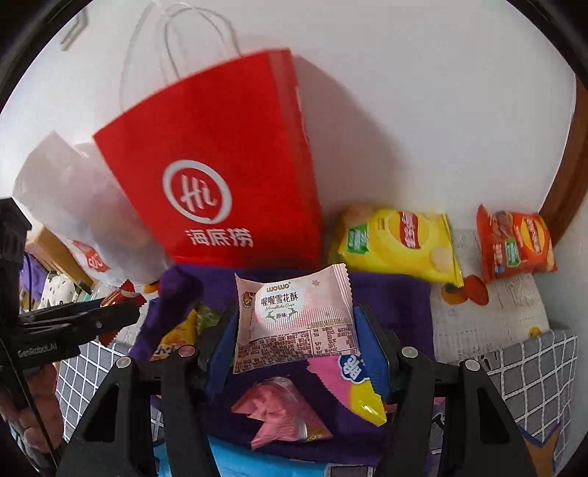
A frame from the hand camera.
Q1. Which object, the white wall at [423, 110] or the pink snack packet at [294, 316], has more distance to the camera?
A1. The white wall.

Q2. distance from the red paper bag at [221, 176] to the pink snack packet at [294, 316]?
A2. Approx. 0.153 m.

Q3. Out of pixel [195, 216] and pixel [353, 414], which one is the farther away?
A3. Pixel [195, 216].

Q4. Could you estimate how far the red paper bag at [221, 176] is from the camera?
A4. Approx. 0.197 m.

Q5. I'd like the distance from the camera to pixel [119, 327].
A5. Approx. 0.125 m.

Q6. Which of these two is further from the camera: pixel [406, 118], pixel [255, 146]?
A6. Pixel [406, 118].

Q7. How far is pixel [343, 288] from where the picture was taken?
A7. Approx. 0.119 m.

